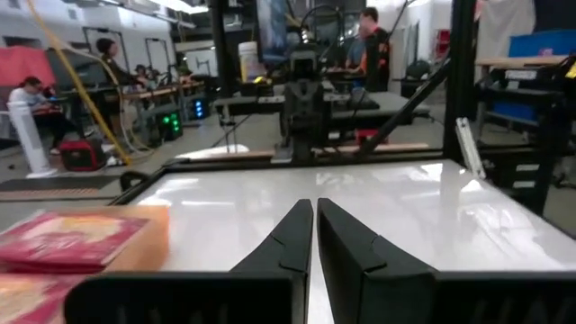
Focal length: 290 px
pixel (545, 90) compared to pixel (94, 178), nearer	pixel (545, 90)
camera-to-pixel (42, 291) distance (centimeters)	27
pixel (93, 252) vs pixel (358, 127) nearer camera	pixel (93, 252)
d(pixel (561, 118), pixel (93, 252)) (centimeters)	93
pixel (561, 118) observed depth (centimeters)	66
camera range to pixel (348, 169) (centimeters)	70
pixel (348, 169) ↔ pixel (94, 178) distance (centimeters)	362
